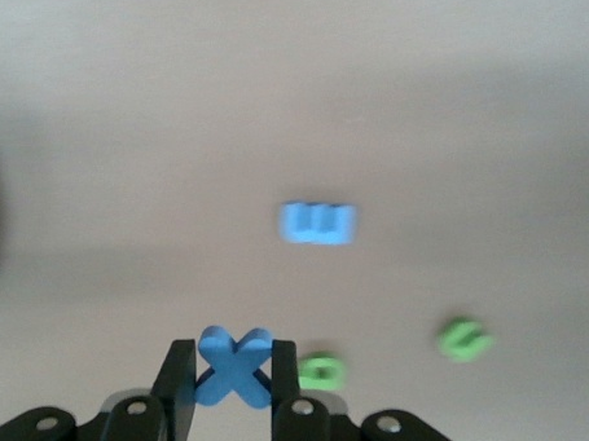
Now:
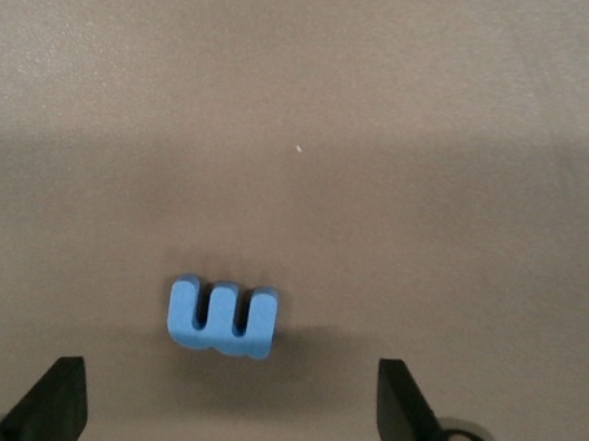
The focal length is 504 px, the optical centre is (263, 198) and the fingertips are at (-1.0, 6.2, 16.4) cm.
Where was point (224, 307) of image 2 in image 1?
[318, 216]
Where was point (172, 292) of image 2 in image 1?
[283, 212]
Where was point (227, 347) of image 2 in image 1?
[322, 240]
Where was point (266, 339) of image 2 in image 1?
[347, 232]
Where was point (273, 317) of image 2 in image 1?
[351, 219]
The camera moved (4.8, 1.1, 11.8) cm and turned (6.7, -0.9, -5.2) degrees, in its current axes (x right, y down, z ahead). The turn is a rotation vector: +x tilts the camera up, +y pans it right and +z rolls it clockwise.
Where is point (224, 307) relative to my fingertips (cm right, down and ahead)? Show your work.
Match in image 1: (318, 216)
Lens distortion: small
With the camera's turn undone = (318, 216) rotated by (-6.7, 0.9, 5.2) degrees = (322, 281)
Shift in x = 322 − 224 = 98 px
Pixels from centre = 322 − 263 = 59 px
Depth = (focal length × move right − pixels from centre × move ahead) ÷ shift = (504 × 4.8 − 59 × 11.8) ÷ 98 = (2419.2 − 696.2) ÷ 98 = 1723 ÷ 98 = 17.6 cm
Right of the camera = (x − centre x) × depth ÷ focal length = (224 − 263) × 17.6 ÷ 504 = -1.4 cm
Down from the camera = (y − centre y) × depth ÷ focal length = (307 − 198) × 17.6 ÷ 504 = 3.8 cm
From the fingertips = (right, down, depth) − fingertips = (-1.4, 3.8, 17.6) − (-1.0, 6.2, 16.4) = (-0.4, -2.4, 1.2) cm
Between the fingers? no
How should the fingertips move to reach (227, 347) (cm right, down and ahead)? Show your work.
Match in image 1: (322, 240)
Lens distortion: small
With the camera's turn undone = (322, 240) rotated by (-6.7, 0.9, 5.2) degrees = (324, 306)
Shift in x = 324 − 227 = 97 px
Pixels from centre = 324 − 263 = 61 px
Depth = (focal length × move right − pixels from centre × move ahead) ÷ shift = (504 × 4.8 − 61 × 11.8) ÷ 97 = (2419.2 − 719.8) ÷ 97 = 1699.4 ÷ 97 = 17.5 cm
Right of the camera = (x − centre x) × depth ÷ focal length = (227 − 263) × 17.5 ÷ 504 = -1.2 cm
Down from the camera = (y − centre y) × depth ÷ focal length = (347 − 198) × 17.5 ÷ 504 = 5.2 cm
From the fingertips = (right, down, depth) − fingertips = (-1.2, 5.2, 17.5) − (-1.0, 6.2, 16.4) = (-0.2, -1.0, 1.1) cm
Between the fingers? maybe
